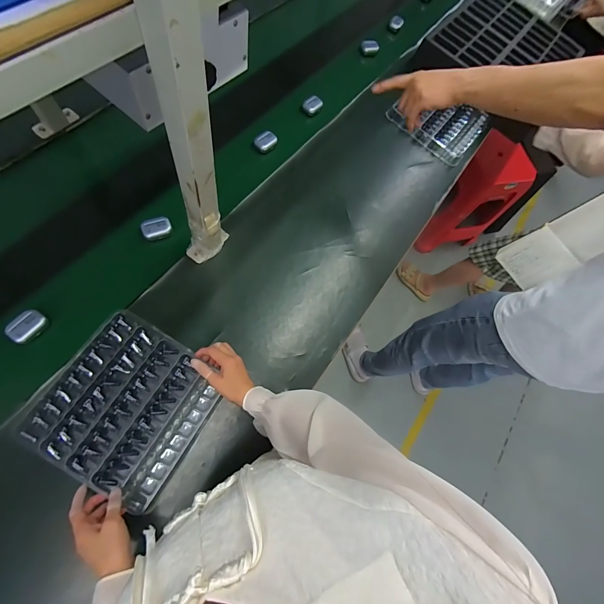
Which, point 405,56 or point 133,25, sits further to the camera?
point 405,56

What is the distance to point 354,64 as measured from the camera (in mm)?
976

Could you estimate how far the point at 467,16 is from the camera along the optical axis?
0.965m

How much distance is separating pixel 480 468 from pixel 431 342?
905mm

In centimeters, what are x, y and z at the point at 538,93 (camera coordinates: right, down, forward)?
(35.0, -30.8, 45.6)

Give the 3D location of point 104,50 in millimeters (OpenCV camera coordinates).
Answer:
(-178, -227, 278)

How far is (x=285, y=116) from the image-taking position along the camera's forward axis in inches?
32.40

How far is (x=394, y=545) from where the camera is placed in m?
0.208

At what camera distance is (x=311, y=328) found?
0.652m

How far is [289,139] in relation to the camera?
0.826 meters

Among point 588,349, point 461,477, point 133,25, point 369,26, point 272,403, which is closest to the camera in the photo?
point 133,25

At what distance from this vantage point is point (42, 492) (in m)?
0.498

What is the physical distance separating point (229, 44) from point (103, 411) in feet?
1.961

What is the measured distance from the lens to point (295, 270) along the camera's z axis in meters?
0.688

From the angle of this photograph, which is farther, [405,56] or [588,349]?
[405,56]

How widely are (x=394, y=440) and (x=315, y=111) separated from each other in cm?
124.6

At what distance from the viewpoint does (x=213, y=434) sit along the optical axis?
55.3cm

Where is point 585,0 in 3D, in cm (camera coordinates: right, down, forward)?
(106.8, -113.7, 116.2)

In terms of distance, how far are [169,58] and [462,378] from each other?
1221mm

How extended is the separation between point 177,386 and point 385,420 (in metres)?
1.033

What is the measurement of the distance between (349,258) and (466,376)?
0.719m

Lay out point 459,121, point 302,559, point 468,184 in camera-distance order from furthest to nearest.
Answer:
point 468,184, point 459,121, point 302,559

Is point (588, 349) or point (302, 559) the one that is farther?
point (588, 349)
